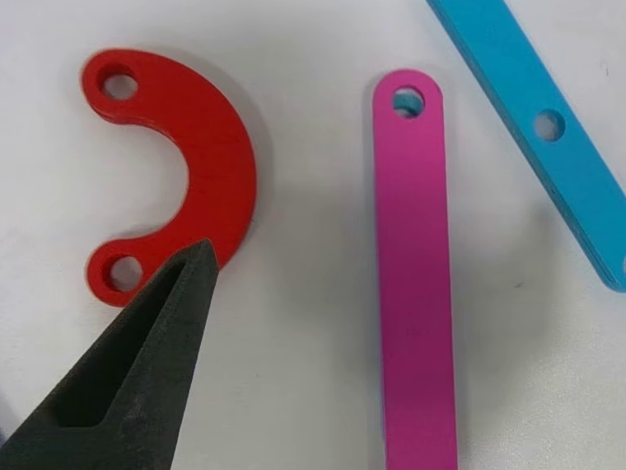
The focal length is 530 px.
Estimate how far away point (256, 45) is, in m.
0.153
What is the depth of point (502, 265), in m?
0.161
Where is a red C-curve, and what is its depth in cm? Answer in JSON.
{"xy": [175, 105], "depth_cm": 14.2}
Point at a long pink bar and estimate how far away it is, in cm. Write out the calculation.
Position in the image: (409, 129)
Endpoints: (381, 310), (451, 307)
Apparent size = √((451 - 381)² + (310 - 307)²) = 70 px
True size ≈ 1.9 cm
Distance = focal length · true size / apparent size = 530 · 1.9 / 70 = 14.4 cm
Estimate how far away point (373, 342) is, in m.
0.154
